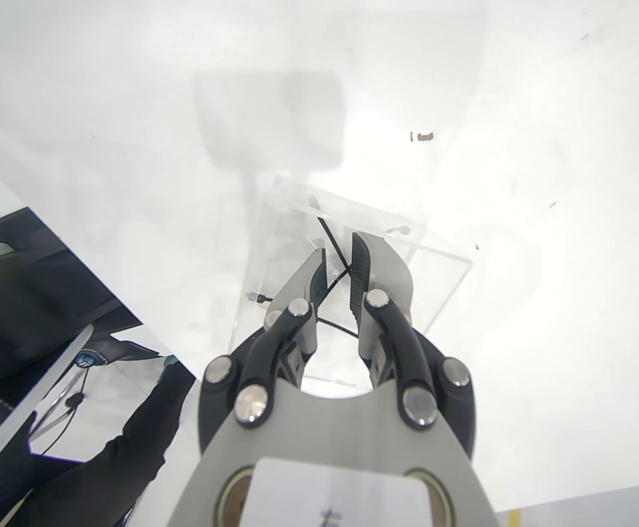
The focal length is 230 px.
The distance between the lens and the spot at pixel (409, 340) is 7.1 centimeters.
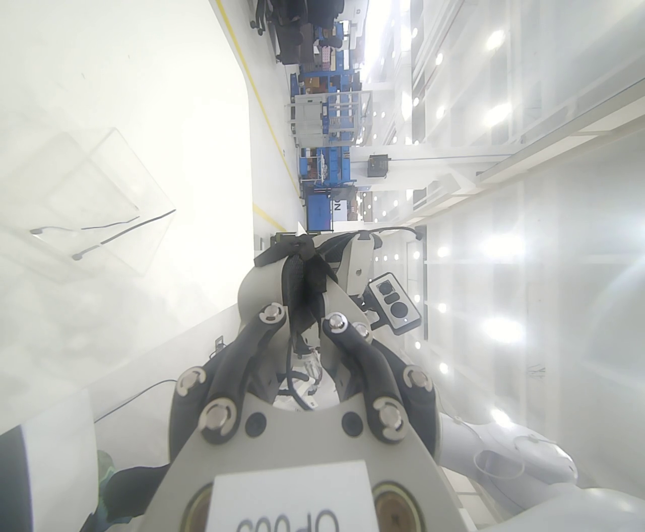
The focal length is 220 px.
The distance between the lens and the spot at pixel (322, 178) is 594.0 centimeters.
